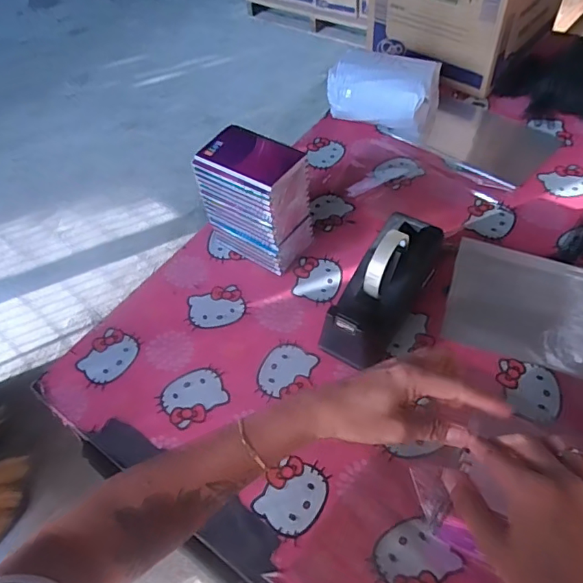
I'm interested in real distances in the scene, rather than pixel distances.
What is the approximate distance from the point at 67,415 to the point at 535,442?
1.781 ft

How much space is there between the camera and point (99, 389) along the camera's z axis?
2.159 ft

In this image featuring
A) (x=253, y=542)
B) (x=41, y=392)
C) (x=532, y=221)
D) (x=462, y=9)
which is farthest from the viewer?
(x=462, y=9)

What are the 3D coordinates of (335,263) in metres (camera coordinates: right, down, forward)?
(0.068, -0.044, 0.762)

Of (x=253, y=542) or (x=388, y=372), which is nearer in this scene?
(x=388, y=372)

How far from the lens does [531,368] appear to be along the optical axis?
63.0 centimetres

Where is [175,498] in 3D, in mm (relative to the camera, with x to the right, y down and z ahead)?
(-87, 156, 372)

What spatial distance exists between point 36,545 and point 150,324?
402 mm

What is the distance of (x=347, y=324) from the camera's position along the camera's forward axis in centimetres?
58.9

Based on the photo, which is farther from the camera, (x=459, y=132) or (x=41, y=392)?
(x=459, y=132)

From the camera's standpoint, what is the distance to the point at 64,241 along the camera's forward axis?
2181 mm

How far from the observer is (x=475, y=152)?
1.088 m

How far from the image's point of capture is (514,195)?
81.8 cm

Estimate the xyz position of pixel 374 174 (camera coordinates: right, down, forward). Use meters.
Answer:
(0.146, -0.207, 0.874)

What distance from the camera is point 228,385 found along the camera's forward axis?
0.647m

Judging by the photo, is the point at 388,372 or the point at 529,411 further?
the point at 529,411

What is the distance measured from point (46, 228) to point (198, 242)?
168.9 cm

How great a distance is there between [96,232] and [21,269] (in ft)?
1.129

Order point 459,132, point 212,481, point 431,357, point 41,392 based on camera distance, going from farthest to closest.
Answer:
1. point 459,132
2. point 41,392
3. point 431,357
4. point 212,481

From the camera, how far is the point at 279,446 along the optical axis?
391mm

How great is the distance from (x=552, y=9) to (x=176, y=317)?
1.025m

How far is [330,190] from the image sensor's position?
85.3cm
